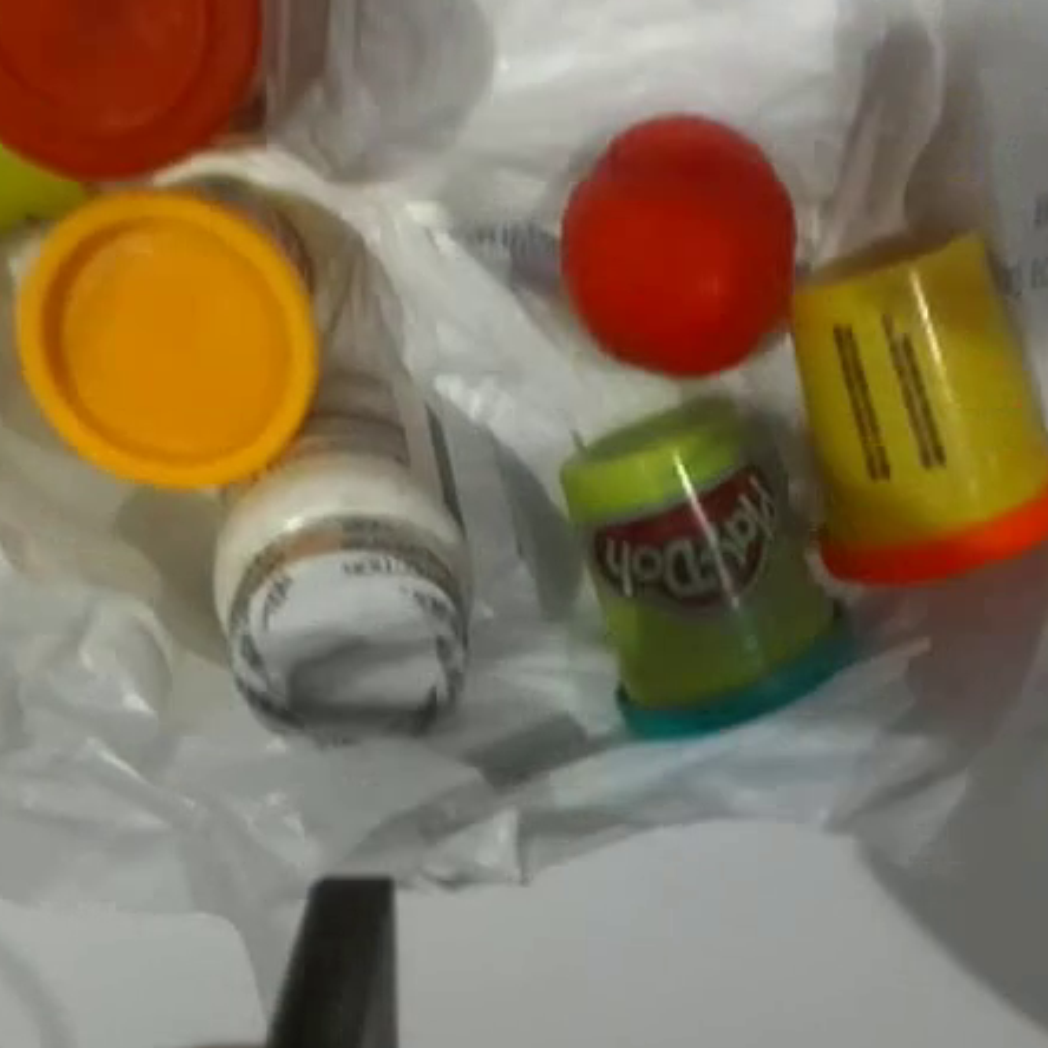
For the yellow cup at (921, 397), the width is 0.042 m.
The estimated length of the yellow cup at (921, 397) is 0.060 m.
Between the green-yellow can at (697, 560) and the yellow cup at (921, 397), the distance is 0.052 m.
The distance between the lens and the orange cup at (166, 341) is 0.299 m.
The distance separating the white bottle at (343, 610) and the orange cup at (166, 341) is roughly 0.058 m.
